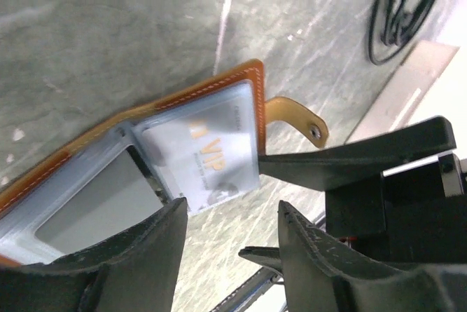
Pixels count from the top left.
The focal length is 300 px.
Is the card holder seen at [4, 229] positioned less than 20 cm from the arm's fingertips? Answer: yep
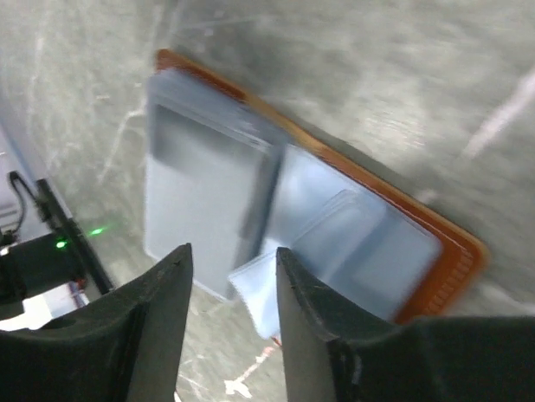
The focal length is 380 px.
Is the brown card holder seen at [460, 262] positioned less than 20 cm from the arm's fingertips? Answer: yep
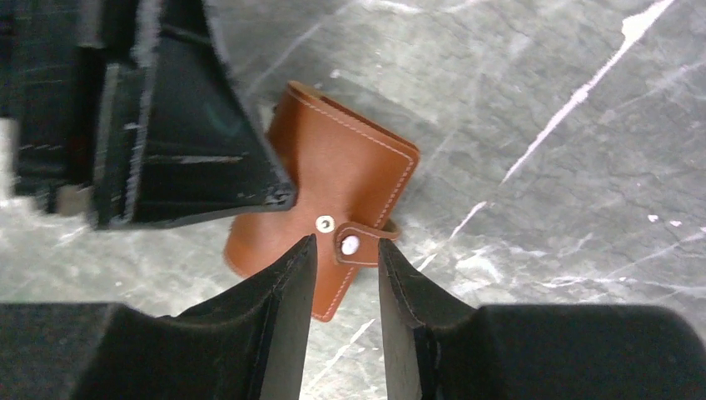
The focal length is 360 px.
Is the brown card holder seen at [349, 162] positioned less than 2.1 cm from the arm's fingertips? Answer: nope
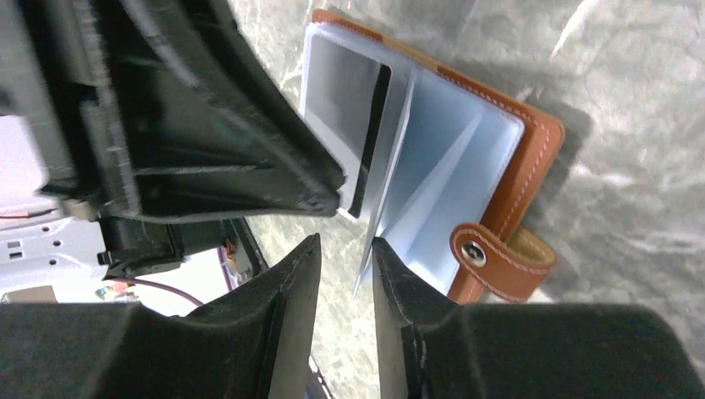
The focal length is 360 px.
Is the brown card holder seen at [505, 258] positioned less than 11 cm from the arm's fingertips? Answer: yep
